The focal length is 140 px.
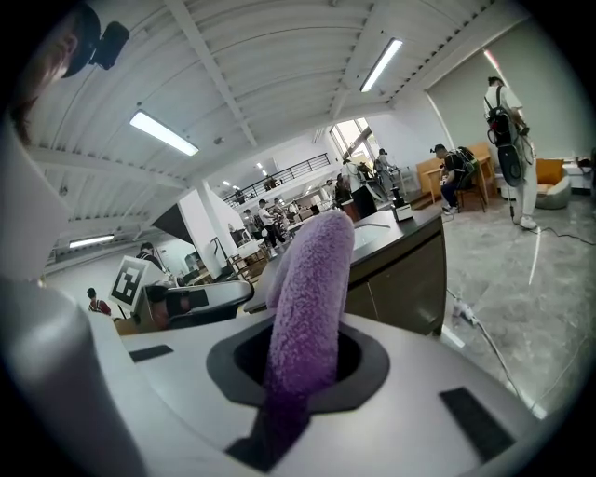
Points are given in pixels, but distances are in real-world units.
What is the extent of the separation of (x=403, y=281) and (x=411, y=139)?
4508 millimetres

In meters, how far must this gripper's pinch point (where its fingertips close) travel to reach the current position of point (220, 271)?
4.296

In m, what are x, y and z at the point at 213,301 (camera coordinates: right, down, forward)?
(-0.096, 0.069, 0.132)

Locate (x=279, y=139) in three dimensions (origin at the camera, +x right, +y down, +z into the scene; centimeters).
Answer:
(-48.9, -226.8, 278.9)

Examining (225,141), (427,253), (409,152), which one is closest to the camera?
(427,253)

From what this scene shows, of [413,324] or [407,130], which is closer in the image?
[413,324]

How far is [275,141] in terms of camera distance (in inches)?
109.66

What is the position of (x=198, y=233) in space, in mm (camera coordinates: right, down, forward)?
(-2827, -150, 3373)

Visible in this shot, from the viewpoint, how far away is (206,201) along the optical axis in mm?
2858

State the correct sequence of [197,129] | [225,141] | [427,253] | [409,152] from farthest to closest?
[409,152], [225,141], [197,129], [427,253]

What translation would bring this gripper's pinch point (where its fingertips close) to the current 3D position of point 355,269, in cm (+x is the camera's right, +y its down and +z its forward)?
(17.3, 4.2, 30.5)

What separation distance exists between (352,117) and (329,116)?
63.5 cm

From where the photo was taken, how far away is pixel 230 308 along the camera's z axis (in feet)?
0.466

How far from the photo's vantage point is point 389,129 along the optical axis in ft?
10.415

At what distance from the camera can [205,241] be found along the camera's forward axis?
349.0cm

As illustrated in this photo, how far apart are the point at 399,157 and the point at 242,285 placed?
511.7 cm

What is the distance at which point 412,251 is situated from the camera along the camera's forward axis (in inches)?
17.01

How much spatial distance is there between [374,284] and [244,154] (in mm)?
3464

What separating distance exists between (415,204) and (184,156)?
5041mm

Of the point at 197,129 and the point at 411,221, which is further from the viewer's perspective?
the point at 197,129

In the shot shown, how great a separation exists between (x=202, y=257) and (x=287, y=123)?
392.5 cm

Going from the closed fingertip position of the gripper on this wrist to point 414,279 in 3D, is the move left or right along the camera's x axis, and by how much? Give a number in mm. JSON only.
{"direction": "right", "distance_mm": 442}

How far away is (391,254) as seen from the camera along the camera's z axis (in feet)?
1.366

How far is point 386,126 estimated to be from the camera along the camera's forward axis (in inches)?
127.00

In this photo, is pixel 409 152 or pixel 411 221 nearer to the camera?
pixel 411 221

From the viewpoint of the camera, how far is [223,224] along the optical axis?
3.058 meters

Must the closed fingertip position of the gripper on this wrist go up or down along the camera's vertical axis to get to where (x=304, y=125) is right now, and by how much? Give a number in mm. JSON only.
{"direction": "up", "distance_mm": 2720}
